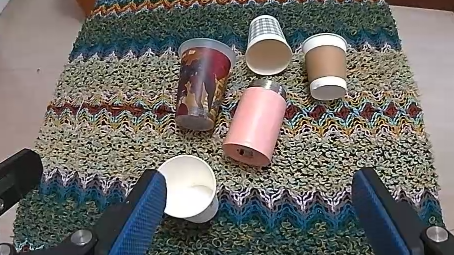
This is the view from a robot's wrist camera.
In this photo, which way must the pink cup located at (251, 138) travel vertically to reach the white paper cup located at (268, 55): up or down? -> up
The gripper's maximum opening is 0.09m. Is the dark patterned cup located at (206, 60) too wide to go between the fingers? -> no
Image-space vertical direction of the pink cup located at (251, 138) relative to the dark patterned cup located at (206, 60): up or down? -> down
